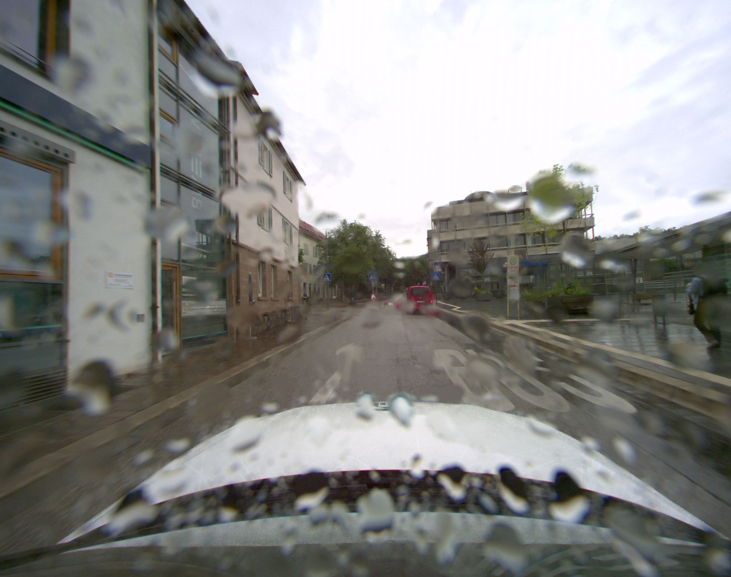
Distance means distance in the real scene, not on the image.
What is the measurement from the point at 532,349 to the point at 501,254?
39466mm

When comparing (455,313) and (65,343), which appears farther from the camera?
(455,313)

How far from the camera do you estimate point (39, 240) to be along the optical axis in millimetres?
5079

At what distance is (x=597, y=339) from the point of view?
23.6 ft

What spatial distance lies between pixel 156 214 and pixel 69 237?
5.86 ft

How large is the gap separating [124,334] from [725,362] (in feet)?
36.4

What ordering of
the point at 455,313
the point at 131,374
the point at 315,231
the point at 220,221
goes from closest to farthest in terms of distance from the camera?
the point at 131,374
the point at 220,221
the point at 455,313
the point at 315,231

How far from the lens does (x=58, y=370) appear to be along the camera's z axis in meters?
4.87

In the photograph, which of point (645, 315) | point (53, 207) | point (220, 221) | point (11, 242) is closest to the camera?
point (11, 242)

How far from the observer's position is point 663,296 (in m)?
8.93

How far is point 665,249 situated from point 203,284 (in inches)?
652

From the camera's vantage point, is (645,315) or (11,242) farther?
(645,315)

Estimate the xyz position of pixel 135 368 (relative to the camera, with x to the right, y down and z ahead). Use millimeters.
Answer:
(-4436, 1529, 6038)

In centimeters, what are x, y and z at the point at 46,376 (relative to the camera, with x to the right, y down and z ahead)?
(-471, 129, 470)

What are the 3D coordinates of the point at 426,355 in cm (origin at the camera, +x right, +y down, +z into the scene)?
(145, 155, 688)

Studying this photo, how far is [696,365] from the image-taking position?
455 centimetres

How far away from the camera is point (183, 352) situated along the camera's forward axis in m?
8.04

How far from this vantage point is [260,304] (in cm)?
1214

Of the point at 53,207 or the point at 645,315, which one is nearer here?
the point at 53,207

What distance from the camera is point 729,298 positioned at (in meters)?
5.33

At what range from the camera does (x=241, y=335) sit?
397 inches

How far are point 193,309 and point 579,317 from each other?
51.0ft

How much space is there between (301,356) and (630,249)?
44.2 ft
